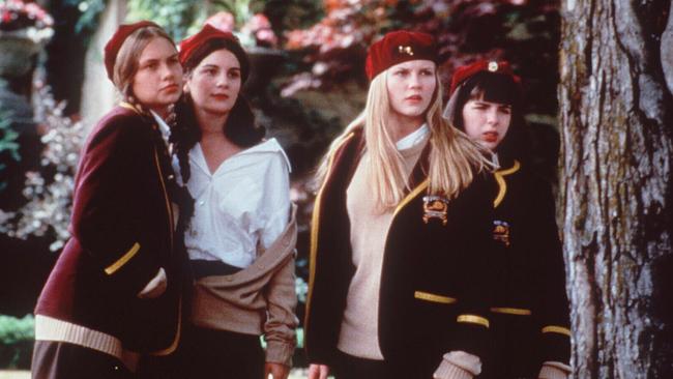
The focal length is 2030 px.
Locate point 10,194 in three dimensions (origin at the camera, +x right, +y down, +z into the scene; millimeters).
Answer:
(-2886, 41, 17992)

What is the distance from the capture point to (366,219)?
6.23 metres

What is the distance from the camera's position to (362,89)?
1692cm

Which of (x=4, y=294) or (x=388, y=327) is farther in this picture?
(x=4, y=294)

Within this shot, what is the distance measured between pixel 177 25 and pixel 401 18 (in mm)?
4153

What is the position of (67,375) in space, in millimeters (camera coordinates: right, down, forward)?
(-720, 498, 5437)

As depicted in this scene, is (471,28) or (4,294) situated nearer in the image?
(471,28)

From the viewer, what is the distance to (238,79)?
6.39m

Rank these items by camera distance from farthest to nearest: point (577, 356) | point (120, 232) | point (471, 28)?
point (471, 28) → point (577, 356) → point (120, 232)

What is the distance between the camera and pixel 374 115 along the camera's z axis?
632 centimetres

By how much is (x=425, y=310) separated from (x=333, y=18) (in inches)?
352

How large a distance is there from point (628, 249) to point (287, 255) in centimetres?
220

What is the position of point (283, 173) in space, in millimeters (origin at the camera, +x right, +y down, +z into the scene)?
(-169, -51, 6421)

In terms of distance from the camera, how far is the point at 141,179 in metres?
5.71

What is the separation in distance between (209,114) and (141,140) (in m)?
0.63

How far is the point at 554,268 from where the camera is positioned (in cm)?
636

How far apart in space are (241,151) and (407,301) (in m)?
0.75

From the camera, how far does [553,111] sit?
1479 centimetres

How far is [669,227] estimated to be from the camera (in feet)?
26.3

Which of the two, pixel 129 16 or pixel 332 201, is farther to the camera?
pixel 129 16

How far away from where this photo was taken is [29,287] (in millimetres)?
17655

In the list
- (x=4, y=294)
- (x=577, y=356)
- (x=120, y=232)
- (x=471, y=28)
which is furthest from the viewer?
(x=4, y=294)

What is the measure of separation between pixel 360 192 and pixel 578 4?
8.27 feet
